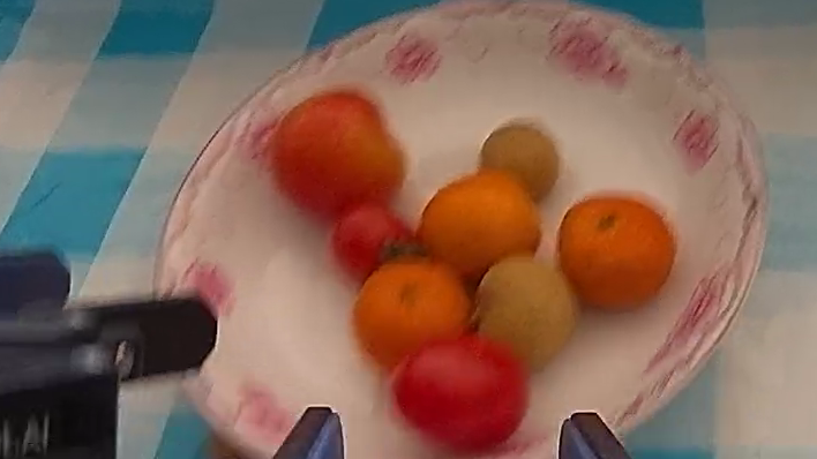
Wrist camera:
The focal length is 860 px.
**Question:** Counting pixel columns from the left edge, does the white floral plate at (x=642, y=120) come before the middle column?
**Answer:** no

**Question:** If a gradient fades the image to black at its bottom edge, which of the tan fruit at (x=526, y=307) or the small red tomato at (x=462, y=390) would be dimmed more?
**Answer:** the small red tomato

